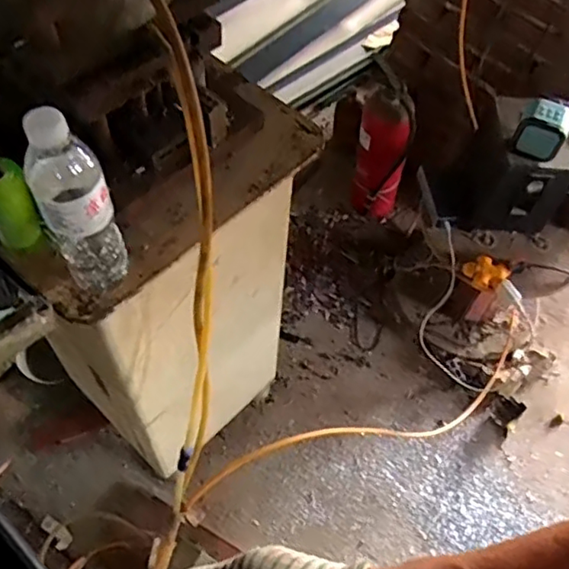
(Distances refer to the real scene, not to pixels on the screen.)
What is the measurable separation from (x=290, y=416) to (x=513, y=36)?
101.3 cm

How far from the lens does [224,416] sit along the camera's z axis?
4.573 feet

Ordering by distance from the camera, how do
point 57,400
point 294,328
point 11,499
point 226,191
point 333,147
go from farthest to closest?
point 333,147 → point 294,328 → point 57,400 → point 11,499 → point 226,191

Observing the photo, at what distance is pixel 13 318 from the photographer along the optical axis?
605 mm

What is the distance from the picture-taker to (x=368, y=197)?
5.680 ft

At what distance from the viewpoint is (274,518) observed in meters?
1.329

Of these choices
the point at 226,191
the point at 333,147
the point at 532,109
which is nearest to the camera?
the point at 226,191

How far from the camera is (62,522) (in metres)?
1.305

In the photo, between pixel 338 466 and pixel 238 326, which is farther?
pixel 338 466

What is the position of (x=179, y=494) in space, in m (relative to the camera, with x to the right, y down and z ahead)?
(-0.162, 0.324, 0.933)

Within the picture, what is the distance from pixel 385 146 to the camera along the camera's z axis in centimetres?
159.8

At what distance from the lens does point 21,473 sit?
1365 mm

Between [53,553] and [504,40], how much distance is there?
149.1 centimetres

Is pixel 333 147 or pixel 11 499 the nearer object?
pixel 11 499

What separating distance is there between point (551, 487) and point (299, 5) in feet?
6.718

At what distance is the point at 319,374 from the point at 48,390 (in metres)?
0.659

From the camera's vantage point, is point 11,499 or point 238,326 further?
point 11,499

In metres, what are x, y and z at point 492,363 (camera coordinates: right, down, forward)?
(0.529, 0.201, 1.542)

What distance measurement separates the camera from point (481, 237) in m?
1.336

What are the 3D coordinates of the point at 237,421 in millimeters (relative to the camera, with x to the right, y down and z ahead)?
(-112, 326, 1442)

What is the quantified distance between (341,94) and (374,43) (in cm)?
39.4

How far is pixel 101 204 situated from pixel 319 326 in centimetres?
108.6

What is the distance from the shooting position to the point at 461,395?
1517mm
